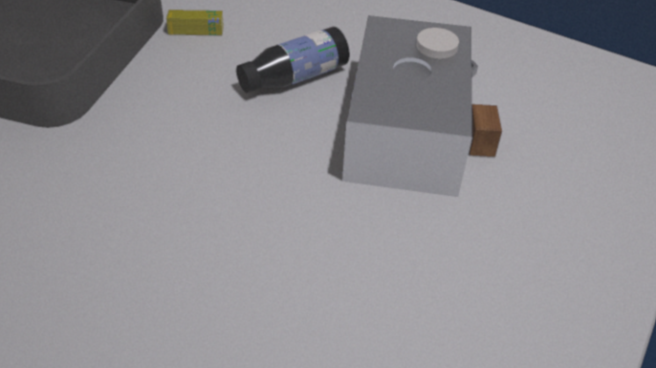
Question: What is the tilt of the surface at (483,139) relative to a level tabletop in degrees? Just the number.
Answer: 90

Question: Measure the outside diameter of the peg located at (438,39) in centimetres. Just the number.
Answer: 4

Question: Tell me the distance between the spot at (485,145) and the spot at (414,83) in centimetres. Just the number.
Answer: 9

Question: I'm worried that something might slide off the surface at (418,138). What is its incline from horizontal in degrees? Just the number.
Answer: 90

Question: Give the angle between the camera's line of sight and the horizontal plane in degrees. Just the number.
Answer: 46

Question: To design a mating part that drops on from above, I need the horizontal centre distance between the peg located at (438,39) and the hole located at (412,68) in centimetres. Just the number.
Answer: 5

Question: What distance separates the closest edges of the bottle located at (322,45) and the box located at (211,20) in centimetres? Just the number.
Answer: 9

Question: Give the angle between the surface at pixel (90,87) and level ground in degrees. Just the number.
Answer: 90

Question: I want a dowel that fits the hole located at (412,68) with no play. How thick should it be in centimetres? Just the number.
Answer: 4

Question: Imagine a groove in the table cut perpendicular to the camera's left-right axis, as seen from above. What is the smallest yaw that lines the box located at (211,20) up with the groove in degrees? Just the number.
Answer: 87

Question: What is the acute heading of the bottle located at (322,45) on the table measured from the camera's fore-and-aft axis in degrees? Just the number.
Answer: 55

